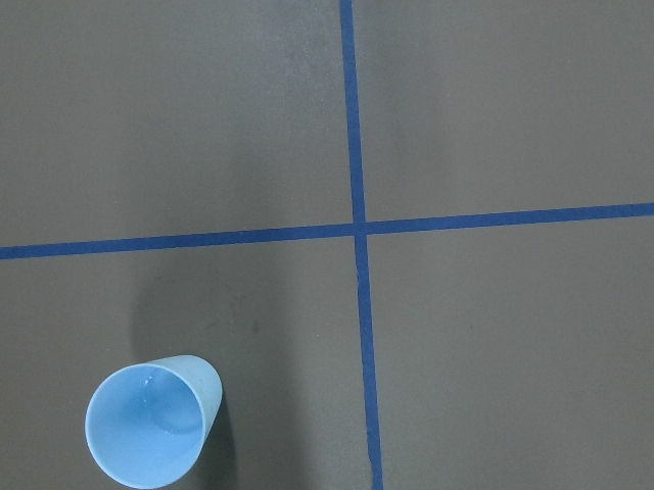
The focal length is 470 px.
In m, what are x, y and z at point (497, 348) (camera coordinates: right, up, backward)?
(0.134, -0.083, -0.371)

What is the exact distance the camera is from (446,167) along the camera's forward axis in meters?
0.375

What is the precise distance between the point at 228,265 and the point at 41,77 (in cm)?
21.9

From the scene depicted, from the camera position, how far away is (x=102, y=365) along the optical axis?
1.241 ft

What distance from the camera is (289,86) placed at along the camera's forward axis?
37.9cm

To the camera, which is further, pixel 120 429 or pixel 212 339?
pixel 212 339

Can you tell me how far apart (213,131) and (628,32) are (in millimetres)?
342

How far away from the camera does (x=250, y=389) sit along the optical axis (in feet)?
1.229

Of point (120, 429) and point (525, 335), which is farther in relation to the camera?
point (525, 335)

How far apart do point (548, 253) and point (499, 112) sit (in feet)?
0.388

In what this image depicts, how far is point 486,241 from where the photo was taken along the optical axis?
373mm

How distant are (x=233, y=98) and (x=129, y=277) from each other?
0.167m

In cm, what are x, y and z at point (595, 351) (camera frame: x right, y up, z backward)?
(21.0, -8.5, -36.9)

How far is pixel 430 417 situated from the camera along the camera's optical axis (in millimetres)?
371

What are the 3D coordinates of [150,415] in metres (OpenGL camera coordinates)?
(-0.135, -0.132, -0.360)

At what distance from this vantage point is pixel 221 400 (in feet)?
1.228

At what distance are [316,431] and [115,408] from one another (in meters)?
0.149

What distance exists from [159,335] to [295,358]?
11.1 cm

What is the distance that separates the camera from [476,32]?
1.236 feet

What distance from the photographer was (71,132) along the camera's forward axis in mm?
383

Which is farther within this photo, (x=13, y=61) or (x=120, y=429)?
(x=13, y=61)
